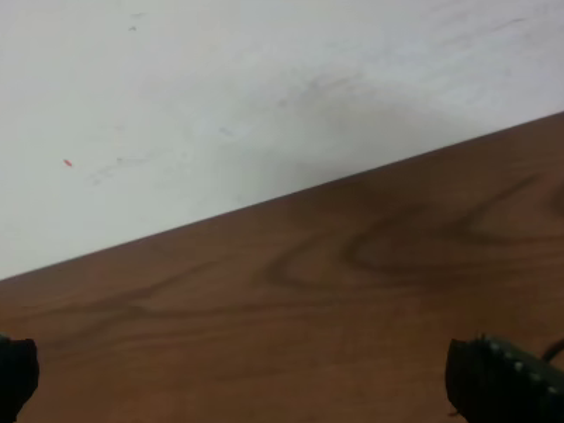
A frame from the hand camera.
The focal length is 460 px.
between the spot at pixel x=398, y=28 and the spot at pixel x=439, y=242 which is further from camera Answer: the spot at pixel x=439, y=242
how far is it the spot at pixel x=398, y=28 to the spot at pixel x=446, y=291
Give it in mm. Answer: 243 mm
How far does the camera sit from the spot at pixel x=180, y=75, in mm? Answer: 408 mm
